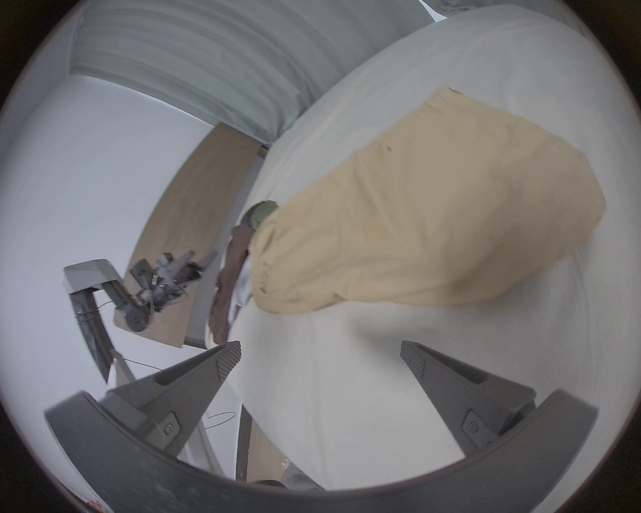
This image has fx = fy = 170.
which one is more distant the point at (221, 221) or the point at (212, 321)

point at (221, 221)

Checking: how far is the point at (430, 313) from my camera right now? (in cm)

13.0

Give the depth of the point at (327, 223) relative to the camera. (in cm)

27.3

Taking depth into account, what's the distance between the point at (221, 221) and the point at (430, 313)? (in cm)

109.1

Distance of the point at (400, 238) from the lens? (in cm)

17.8

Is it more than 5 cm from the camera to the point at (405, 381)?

yes

